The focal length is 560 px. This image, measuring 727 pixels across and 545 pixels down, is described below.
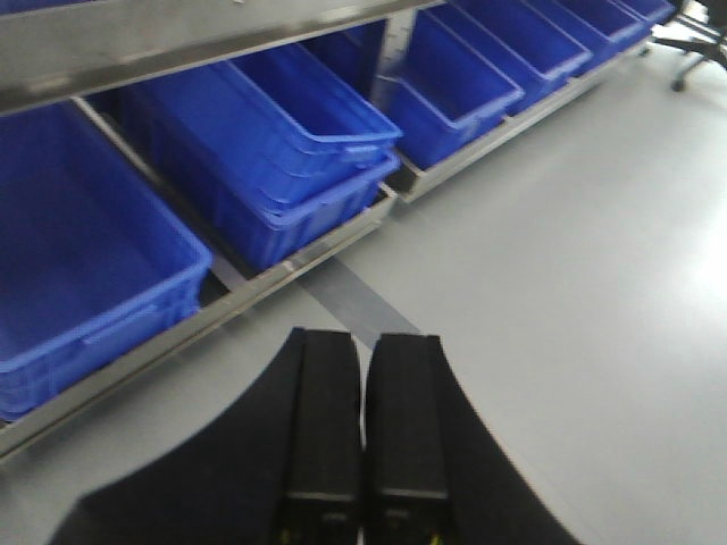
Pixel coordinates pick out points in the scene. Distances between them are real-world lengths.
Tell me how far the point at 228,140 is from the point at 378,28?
1.433 ft

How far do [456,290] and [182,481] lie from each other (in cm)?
137.2

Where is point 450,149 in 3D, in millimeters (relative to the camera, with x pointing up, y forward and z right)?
(262, 1495, 264)

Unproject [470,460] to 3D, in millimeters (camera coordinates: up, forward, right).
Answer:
(-33, 87, 18)

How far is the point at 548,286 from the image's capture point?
1.481 meters

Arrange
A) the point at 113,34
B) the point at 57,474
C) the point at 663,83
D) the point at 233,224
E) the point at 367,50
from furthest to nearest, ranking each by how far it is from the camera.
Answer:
1. the point at 663,83
2. the point at 367,50
3. the point at 233,224
4. the point at 57,474
5. the point at 113,34

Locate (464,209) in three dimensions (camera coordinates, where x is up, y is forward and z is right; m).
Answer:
(0.113, 1.658, 0.333)

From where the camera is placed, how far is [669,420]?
1241 mm

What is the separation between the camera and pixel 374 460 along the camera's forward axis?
89 millimetres

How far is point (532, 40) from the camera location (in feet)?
6.443

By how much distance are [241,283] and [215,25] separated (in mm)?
552

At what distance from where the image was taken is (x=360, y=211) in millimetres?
1295

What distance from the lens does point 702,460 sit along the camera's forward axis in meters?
1.182

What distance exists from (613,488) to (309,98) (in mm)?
1032

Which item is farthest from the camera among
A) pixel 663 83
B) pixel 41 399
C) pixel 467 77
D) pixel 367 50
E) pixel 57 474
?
pixel 663 83

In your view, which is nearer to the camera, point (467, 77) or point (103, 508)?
point (103, 508)

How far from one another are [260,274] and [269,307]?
17.1 centimetres

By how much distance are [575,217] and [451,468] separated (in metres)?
1.782

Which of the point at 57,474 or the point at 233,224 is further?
the point at 233,224

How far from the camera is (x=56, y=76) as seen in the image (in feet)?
1.725

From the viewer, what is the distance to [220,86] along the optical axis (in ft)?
3.317

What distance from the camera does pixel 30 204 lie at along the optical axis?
107.2cm

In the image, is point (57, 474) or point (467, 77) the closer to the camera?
point (57, 474)
